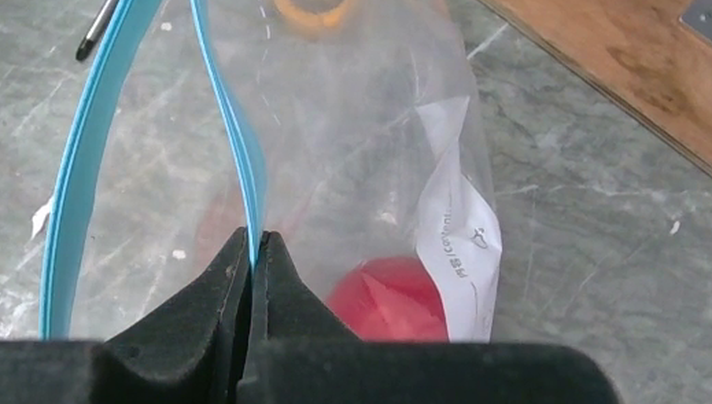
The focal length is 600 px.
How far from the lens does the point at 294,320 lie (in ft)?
0.286

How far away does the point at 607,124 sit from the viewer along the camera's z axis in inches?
14.87

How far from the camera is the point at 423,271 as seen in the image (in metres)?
0.334

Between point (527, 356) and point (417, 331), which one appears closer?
point (527, 356)

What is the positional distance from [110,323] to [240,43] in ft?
0.600

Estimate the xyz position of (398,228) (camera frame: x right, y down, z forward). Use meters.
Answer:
(0.023, 0.015, 0.353)

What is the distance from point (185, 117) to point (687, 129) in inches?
11.70

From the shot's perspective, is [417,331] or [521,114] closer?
[417,331]

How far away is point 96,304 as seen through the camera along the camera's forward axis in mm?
336

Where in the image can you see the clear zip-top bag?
(347, 102)

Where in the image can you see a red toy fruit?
(390, 300)

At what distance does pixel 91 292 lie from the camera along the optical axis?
33.6 cm

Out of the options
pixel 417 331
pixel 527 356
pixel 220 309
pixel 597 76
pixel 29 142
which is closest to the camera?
pixel 527 356

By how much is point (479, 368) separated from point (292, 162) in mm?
320

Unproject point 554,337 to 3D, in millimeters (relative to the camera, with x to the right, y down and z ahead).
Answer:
(111, 76, 361)

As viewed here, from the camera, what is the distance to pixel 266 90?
351 millimetres

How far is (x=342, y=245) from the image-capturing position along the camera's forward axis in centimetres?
35.2

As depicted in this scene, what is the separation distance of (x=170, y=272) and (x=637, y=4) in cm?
32.2

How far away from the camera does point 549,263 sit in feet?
1.198
